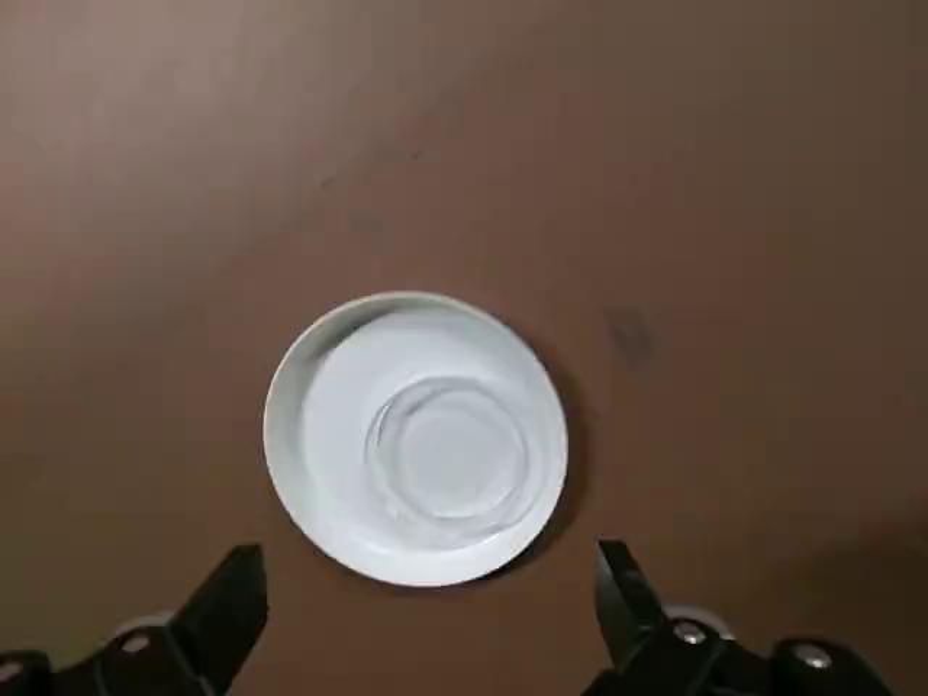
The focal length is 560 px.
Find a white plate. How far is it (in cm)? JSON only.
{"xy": [416, 431], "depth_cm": 34.9}
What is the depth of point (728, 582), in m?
0.345
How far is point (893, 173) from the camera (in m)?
0.291
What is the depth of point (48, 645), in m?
0.421
